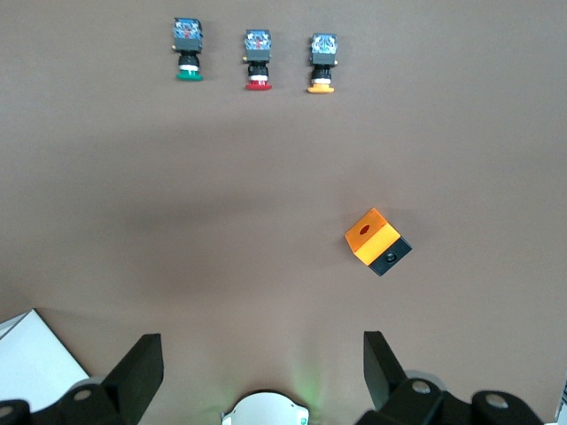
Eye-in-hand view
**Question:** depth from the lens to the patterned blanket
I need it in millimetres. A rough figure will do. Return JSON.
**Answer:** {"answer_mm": null}

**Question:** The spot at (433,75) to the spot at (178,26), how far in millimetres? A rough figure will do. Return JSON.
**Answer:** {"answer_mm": 381}

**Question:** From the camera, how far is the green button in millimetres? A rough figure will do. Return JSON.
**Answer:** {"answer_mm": 480}

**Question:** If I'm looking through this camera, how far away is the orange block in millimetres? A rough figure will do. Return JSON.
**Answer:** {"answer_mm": 538}

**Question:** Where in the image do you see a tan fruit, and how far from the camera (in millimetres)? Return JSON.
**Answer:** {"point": null, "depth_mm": null}

